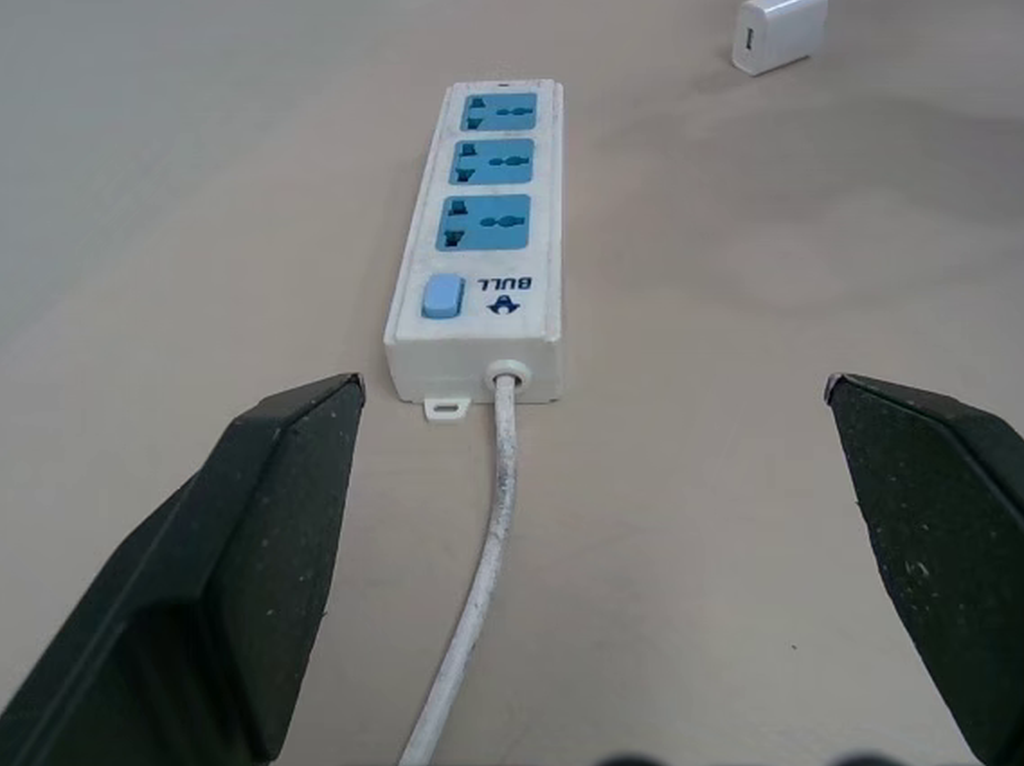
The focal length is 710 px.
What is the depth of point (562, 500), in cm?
21.3
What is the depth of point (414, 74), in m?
0.400
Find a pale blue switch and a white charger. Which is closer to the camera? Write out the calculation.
Pale blue switch: at (443, 292), depth: about 22.4 cm
White charger: at (780, 31), depth: about 35.6 cm
Comparison: 22.4 < 35.6
Answer: pale blue switch
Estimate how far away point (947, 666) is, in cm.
7.5
